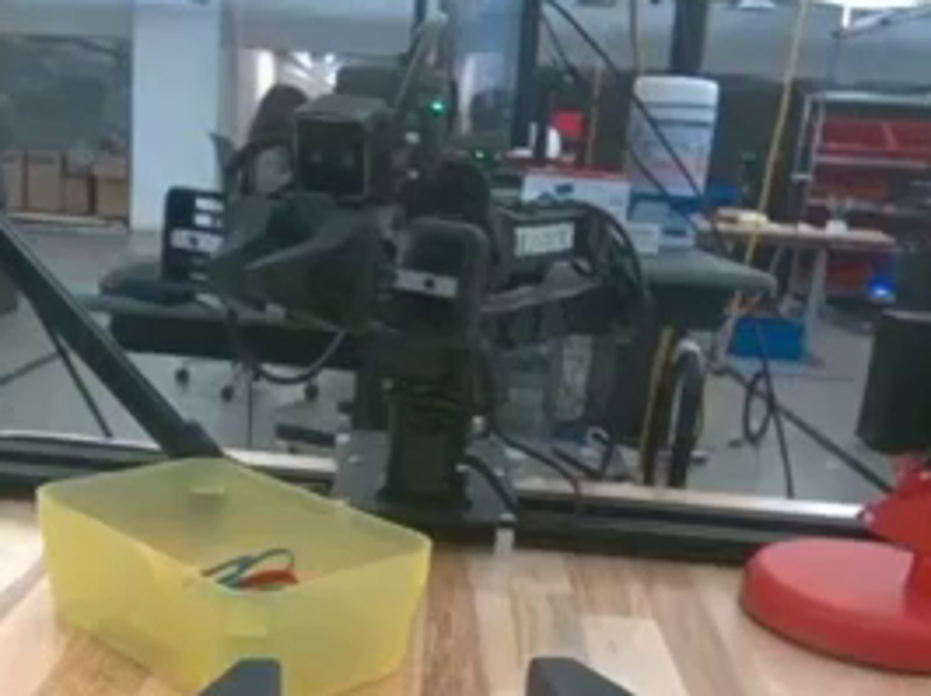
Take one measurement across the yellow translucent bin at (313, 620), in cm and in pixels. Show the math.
Real size ≈ 19.2 cm
Edges: (44, 530), (408, 629)
Size in the image = √((408 − 44)² + (629 − 530)²) = 377 px
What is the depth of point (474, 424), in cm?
76.3
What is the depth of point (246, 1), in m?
3.990
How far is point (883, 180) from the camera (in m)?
4.179
